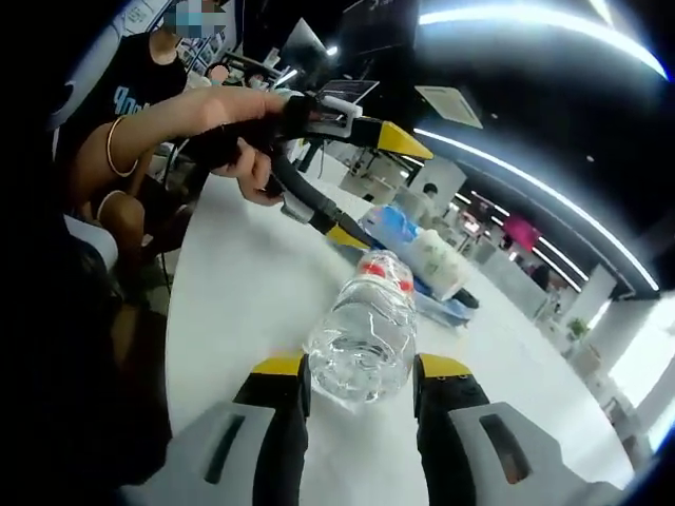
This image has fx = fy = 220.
[INFO] which farther the flat package seen at (x=443, y=307) vs the spot at pixel (x=220, y=167): The flat package seen at (x=443, y=307)
[INFO] z offset the spot at pixel (x=464, y=299) from the white table seen at (x=237, y=307): 21.9 centimeters
[INFO] the cup seen at (x=437, y=265) depth: 28.0 centimeters
[INFO] measured depth of the spot at pixel (x=274, y=303): 15.6 centimeters
[INFO] the tissue pack seen at (x=387, y=225) depth value: 34.0 centimeters
[INFO] sensor-to-spot at pixel (x=244, y=348) distance: 11.0 centimeters
[INFO] range the spot at pixel (x=274, y=303) to the flat package seen at (x=443, y=307): 20.8 centimeters
[INFO] point-to-point distance the cup seen at (x=437, y=265)–the tissue pack seen at (x=387, y=225): 10.3 centimeters
